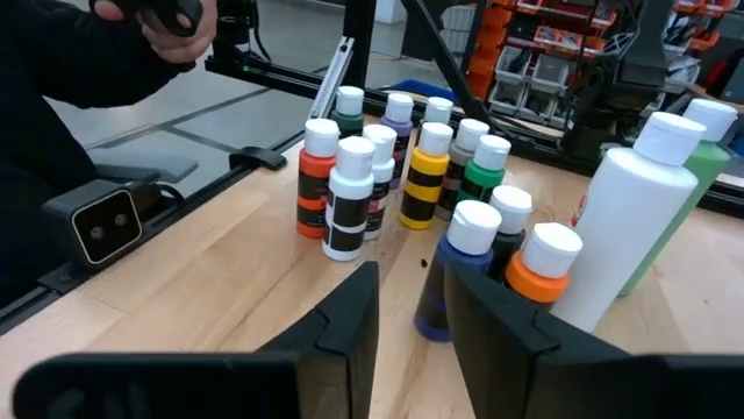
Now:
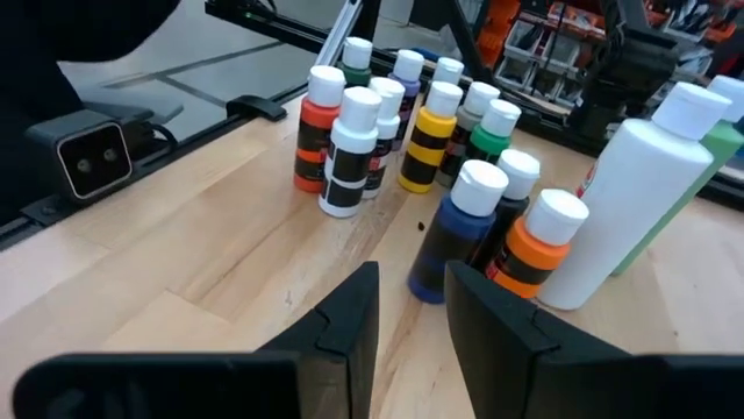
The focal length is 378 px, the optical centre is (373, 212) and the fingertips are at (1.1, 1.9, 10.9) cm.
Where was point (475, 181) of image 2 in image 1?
[469, 222]
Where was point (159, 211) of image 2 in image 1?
[169, 269]
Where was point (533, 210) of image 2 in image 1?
[528, 244]
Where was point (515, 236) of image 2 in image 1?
[514, 271]
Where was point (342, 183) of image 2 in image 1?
[343, 228]
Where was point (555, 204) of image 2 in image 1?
[548, 238]
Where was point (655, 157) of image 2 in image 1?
[640, 185]
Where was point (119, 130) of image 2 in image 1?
[128, 196]
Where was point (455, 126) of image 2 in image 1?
[448, 163]
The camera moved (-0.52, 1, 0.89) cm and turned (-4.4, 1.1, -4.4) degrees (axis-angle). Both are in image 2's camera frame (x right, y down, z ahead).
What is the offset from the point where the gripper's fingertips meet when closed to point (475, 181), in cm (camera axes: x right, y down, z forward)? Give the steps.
Match in image 1: (469, 222)
Lens distortion: small
Without the rotation = (469, 222) rotated by (4.4, -1.1, 4.4) degrees = (461, 200)
Parallax in y = 200 - 181 = 19 px
Pixels from centre = 200 - 212 = -12 px
Depth = (focal length * move down - pixels from centre * move ahead) / parallax = (378 * 1 - (-12) * 0.89) / 19 = (378 - (-10.68)) / 19 = 388.68 / 19 = 20.5 cm
Right of the camera = (x - centre x) * depth / focal length = (475 - 373) * 20.5 / 378 = 5.5 cm
Down from the camera = (y - centre y) * depth / focal length = (181 - 212) * 20.5 / 378 = -1.7 cm
Offset = (right, down, depth) - fingertips = (5.5, -1.7, 20.5) - (1.1, 1.9, 10.9) = (4.4, -3.6, 9.6) cm
Between the fingers? no
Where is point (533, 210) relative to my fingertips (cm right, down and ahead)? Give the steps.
Match in image 1: (528, 244)
Lens distortion: small
Without the rotation = (528, 244) rotated by (4.4, -1.1, 4.4) degrees = (517, 226)
Parallax in x = 517 - 533 = -16 px
Pixels from centre = 517 - 373 = 144 px
Depth = (focal length * move right - pixels from centre * move ahead) / parallax = (378 * (-0.52) - 144 * 0.89) / (-16) = (-196.56 - 128.16) / (-16) = -324.72 / (-16) = 20.3 cm
Right of the camera = (x - centre x) * depth / focal length = (533 - 373) * 20.3 / 378 = 8.6 cm
Down from the camera = (y - centre y) * depth / focal length = (210 - 212) * 20.3 / 378 = -0.1 cm
Offset = (right, down, depth) - fingertips = (8.6, -0.1, 20.3) - (1.1, 1.9, 10.9) = (7.5, -2.0, 9.4) cm
Between the fingers? no
